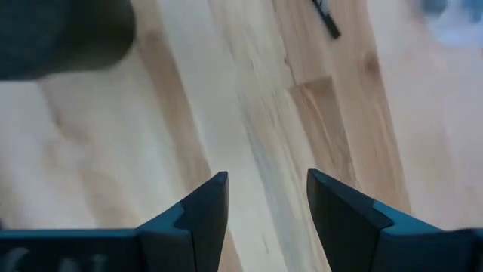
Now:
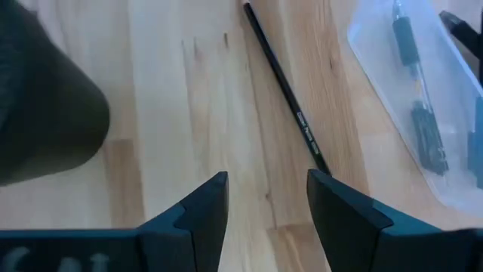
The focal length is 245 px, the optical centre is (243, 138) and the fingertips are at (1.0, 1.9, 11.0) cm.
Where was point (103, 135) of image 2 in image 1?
[133, 27]
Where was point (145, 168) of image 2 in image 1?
[176, 54]
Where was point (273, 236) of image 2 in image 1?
[295, 93]
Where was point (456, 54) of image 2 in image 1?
out of view
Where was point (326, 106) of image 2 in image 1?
out of view
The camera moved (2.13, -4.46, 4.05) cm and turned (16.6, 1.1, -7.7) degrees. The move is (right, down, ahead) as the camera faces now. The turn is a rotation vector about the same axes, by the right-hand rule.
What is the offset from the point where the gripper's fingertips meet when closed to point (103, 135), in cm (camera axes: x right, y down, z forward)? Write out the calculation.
Match in image 1: (133, 27)
Lens distortion: small
Without the rotation = (133, 27) rotated by (-16.6, -1.1, 7.7) degrees = (147, 91)
Disparity in x = 147 - 103 = 44 px
Pixels from centre = 147 - 243 = -96 px
Depth = (focal length · move right - pixels from centre · move ahead) / disparity = (245 · 2.13 - (-96) · 4.05) / 44 = (521.85 - (-388.8)) / 44 = 910.65 / 44 = 20.7 cm
Right of the camera ≈ -12.0 cm
Down from the camera ≈ -0.2 cm
Offset = (right, down, depth) - fingertips = (-12.0, -0.2, 20.7) - (1.0, 1.9, 11.0) = (-13.0, -2.1, 9.7) cm
Between the fingers? no
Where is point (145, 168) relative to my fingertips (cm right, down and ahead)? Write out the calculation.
Match in image 1: (176, 54)
Lens distortion: small
Without the rotation = (176, 54) rotated by (-16.6, -1.1, 7.7) degrees = (182, 120)
Disparity in y = 120 - 168 = -48 px
Pixels from centre = 120 - 138 = -18 px
Depth = (focal length · move down - pixels from centre · move ahead) / disparity = (245 · (-4.46) - (-18) · 4.05) / (-48) = (-1092.7 - (-72.9)) / (-48) = -1019.8 / (-48) = 21.2 cm
Right of the camera ≈ -8.6 cm
Down from the camera ≈ 2.7 cm
Offset = (right, down, depth) - fingertips = (-8.6, 2.7, 21.2) - (1.0, 1.9, 11.0) = (-9.6, 0.8, 10.2) cm
Between the fingers? no
